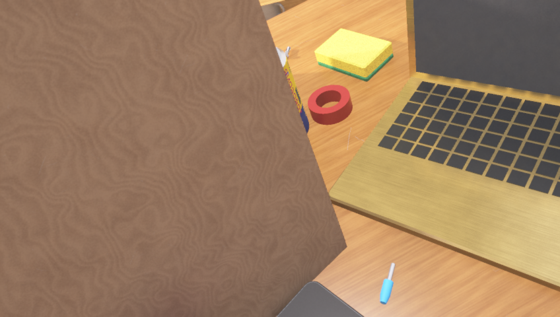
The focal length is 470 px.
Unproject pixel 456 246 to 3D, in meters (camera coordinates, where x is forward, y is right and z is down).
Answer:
(0.407, 0.153, 0.077)

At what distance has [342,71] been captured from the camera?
0.629 meters

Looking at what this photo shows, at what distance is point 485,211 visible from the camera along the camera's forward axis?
1.379 feet

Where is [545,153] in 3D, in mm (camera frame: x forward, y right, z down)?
(440, 250, -5)

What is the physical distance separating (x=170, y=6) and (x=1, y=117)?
0.094m

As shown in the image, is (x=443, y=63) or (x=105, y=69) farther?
(x=443, y=63)

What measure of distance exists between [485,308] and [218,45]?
293 millimetres

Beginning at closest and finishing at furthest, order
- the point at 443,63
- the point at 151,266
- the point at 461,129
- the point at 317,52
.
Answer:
1. the point at 151,266
2. the point at 461,129
3. the point at 443,63
4. the point at 317,52

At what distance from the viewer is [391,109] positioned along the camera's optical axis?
541mm

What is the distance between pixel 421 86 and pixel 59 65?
1.420 feet

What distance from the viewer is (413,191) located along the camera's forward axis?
1.499 ft

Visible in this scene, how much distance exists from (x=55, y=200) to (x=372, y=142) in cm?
35.2

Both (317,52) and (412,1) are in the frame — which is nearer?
(412,1)

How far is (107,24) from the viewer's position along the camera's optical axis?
22.1 centimetres

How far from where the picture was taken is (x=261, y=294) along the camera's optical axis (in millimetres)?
395

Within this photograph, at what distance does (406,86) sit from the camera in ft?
1.839

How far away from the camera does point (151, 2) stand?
0.229m
